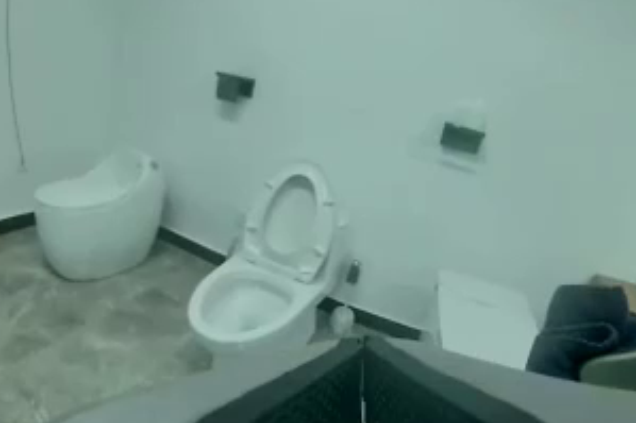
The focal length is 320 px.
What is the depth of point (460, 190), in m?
1.400
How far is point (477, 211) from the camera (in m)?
1.393
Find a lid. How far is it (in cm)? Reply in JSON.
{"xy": [290, 224], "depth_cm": 126.7}
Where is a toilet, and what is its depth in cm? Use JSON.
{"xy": [258, 302], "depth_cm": 120.2}
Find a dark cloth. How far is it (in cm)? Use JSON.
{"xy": [588, 322], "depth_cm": 13.8}
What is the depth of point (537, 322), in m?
1.384
